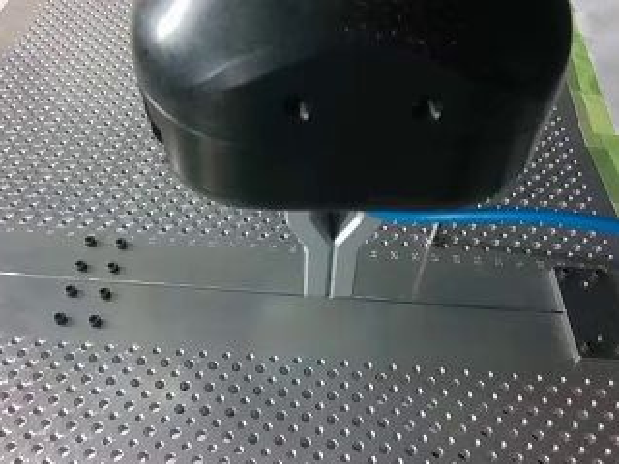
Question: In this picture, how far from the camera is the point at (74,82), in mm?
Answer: 746 mm or so.

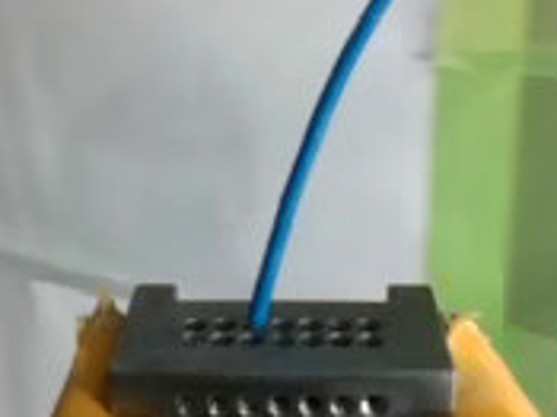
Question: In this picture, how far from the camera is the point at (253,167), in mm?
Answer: 356 mm or so.

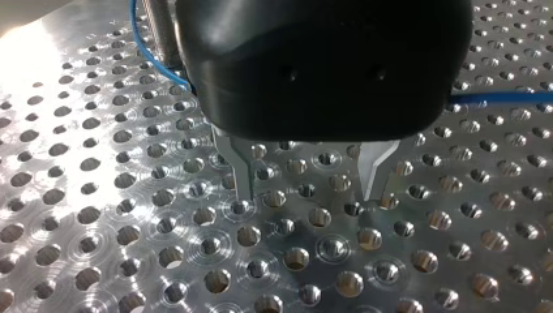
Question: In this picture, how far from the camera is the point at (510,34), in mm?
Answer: 240 mm or so.

